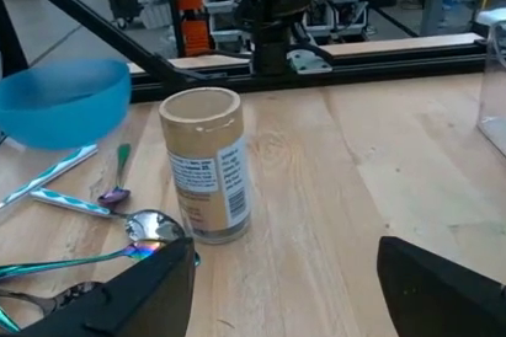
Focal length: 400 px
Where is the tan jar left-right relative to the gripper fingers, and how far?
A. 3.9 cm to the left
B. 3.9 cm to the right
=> A. 3.9 cm to the left
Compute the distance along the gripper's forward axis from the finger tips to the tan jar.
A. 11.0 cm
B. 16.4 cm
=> B. 16.4 cm
